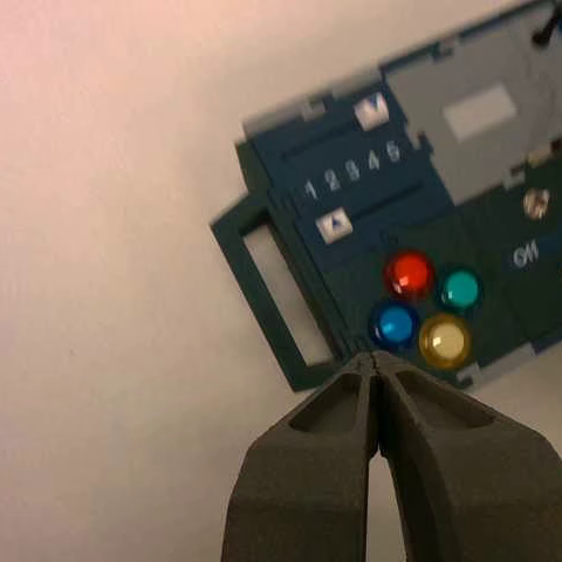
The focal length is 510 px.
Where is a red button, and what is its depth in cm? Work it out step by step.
Location: (409, 274)
Opposite edges: (384, 274), (433, 274)
Span in pixels = 433 - 384 = 49 px
Real span: about 3.0 cm
Distance = focal length * real span / span in pixels = 510 * 3.0 / 49 = 31.2 cm
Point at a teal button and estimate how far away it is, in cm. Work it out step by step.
Location: (460, 287)
Opposite edges: (441, 290), (479, 290)
Span in pixels = 479 - 441 = 38 px
Real span: about 2.3 cm
Distance = focal length * real span / span in pixels = 510 * 2.3 / 38 = 30.9 cm
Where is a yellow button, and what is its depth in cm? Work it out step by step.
Location: (443, 340)
Opposite edges: (444, 314), (444, 368)
Span in pixels = 368 - 314 = 54 px
Real span: about 3.3 cm
Distance = focal length * real span / span in pixels = 510 * 3.3 / 54 = 31.2 cm
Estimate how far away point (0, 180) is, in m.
0.388
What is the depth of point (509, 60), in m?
0.348
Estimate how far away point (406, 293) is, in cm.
31.2
